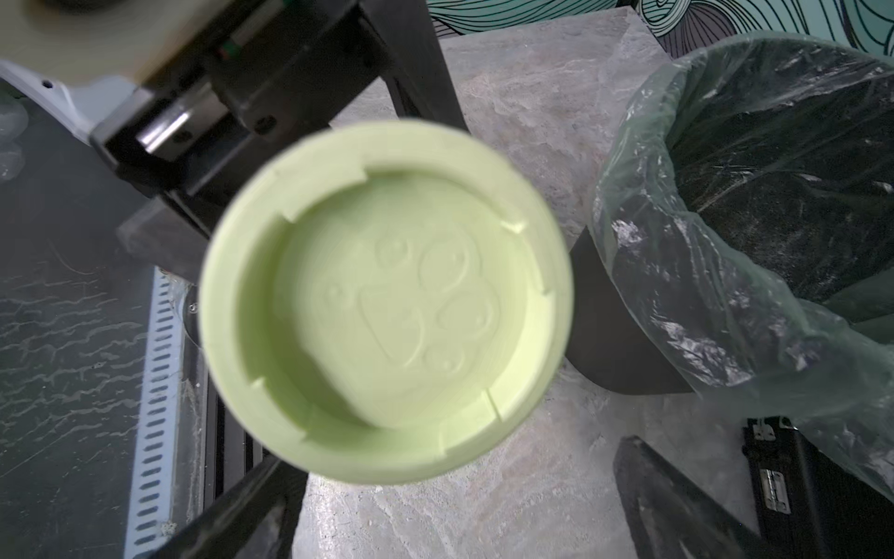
Which way, and how far, should the hand shift sideways to be centered on the lid near (x=387, y=305) (cm)?
1.6 cm to the left.
